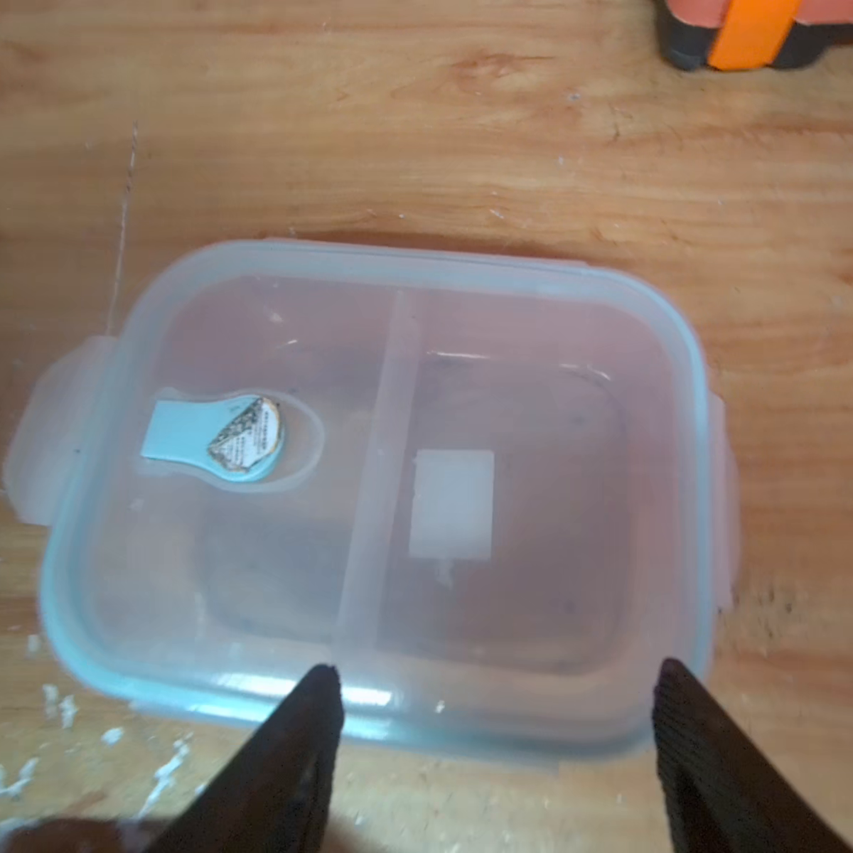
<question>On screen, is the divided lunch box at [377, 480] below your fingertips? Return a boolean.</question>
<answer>false</answer>
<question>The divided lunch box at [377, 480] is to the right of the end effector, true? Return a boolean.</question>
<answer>false</answer>
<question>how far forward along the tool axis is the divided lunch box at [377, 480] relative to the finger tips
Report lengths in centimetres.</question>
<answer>11.8</answer>
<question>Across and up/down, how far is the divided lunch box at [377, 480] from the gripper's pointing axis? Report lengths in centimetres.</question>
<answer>5.6 to the left and 3.3 down</answer>
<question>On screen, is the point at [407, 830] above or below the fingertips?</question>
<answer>below</answer>
